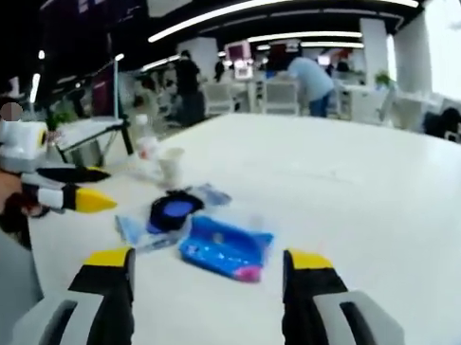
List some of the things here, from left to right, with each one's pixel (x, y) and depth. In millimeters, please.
- clear plastic bottle: [147, 142], 509 mm
- black tape roll: [160, 220], 353 mm
- white chair: [163, 99], 4095 mm
- white paper cup: [170, 159], 454 mm
- white chair: [218, 97], 3030 mm
- blue plastic packet: [238, 253], 261 mm
- white chair: [279, 98], 2394 mm
- white chair: [341, 105], 2474 mm

